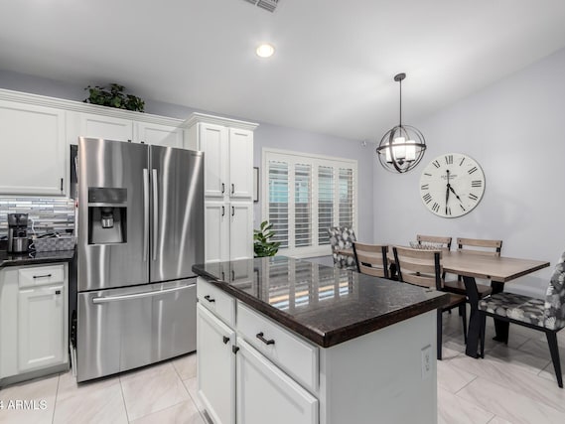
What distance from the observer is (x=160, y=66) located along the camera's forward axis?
292 cm

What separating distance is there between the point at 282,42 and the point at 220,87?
949mm

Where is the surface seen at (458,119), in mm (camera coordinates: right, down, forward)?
(2559, -1343, 4225)

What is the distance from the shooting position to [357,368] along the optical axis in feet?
3.30

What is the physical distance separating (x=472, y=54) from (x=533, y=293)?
2.93 metres

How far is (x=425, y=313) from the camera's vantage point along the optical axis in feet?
3.97

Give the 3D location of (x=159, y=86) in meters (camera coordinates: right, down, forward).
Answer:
(-1.31, -1.34, 3.23)

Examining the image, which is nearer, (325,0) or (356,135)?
(325,0)

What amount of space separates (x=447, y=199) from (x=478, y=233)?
0.64 meters

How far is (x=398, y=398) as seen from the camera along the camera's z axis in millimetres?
1129

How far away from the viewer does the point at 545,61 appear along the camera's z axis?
340 centimetres

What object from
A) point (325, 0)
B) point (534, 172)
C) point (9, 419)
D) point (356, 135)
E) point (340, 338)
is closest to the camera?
point (340, 338)

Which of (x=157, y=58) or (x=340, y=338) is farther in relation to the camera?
(x=157, y=58)

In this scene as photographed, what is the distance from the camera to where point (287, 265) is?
200 cm

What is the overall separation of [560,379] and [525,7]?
10.4 feet

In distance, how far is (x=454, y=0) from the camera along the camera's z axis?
249 centimetres

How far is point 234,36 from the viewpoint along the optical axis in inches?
105

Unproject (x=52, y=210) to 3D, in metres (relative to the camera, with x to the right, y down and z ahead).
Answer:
(-2.21, -0.02, 2.95)

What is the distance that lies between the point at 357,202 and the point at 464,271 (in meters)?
3.04

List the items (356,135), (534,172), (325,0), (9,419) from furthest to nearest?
(356,135) → (534,172) → (325,0) → (9,419)

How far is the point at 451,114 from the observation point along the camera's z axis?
170 inches

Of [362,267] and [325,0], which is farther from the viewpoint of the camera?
[362,267]

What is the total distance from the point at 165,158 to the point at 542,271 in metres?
4.36
